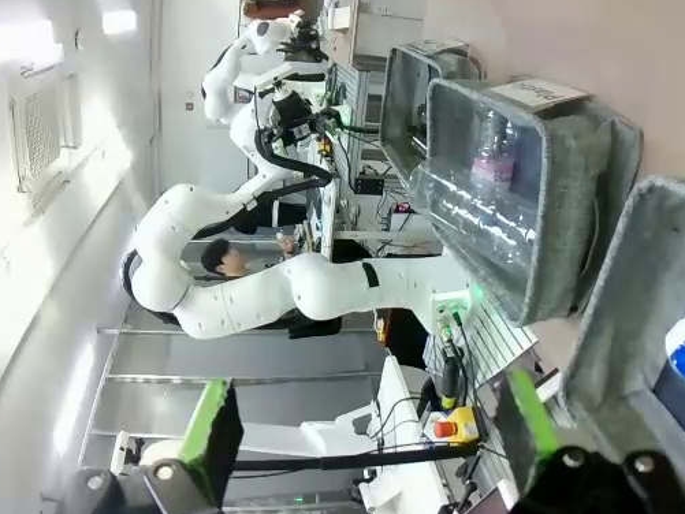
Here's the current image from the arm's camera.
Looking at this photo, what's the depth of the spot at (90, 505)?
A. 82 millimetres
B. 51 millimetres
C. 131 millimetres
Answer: A.
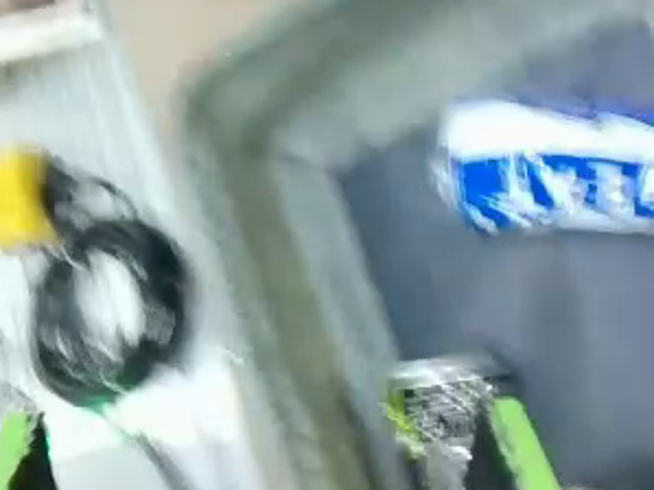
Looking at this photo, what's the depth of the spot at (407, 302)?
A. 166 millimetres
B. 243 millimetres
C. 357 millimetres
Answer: C.
